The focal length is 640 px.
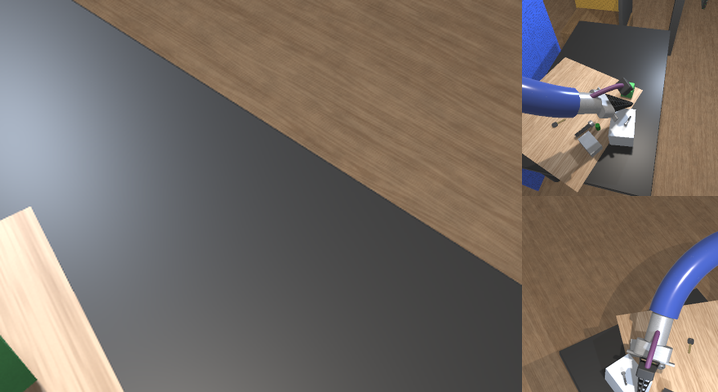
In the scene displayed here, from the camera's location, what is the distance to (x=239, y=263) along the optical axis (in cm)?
20.7

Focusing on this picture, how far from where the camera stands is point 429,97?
4.671 feet

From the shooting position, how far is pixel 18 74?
0.847ft

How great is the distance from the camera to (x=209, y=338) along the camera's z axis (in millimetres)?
192

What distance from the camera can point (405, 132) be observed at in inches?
53.80

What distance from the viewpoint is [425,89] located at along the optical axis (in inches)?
56.60

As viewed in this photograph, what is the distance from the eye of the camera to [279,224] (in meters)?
0.21

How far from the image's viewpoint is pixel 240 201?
22.0cm

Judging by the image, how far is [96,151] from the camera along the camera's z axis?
234mm
